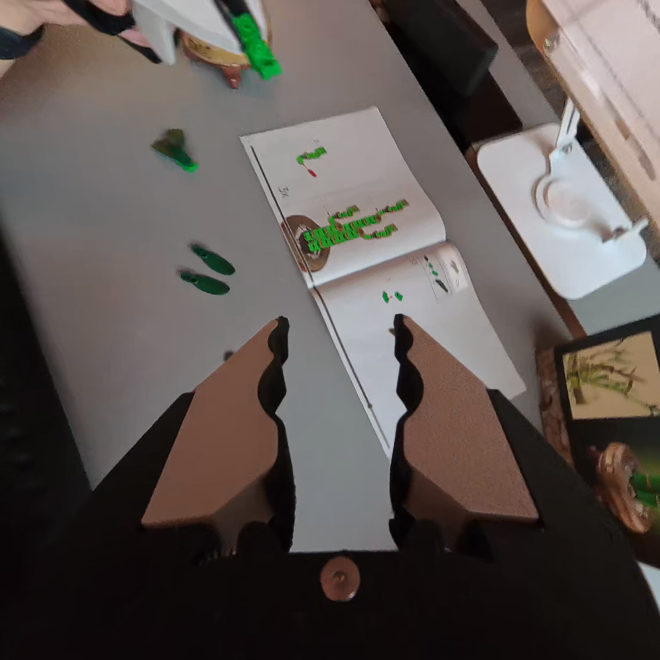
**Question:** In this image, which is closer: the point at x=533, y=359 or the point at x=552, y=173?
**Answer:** the point at x=533, y=359

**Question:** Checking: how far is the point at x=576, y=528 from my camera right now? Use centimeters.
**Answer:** about 5.6 cm

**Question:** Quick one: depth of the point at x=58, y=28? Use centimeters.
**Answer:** about 40.2 cm

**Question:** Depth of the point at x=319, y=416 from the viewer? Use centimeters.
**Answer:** about 31.5 cm

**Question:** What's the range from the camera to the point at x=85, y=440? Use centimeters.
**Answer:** about 28.4 cm

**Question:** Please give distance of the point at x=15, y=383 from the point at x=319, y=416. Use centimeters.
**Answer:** about 24.5 cm

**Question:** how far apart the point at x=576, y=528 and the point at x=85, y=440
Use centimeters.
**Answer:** about 34.4 cm

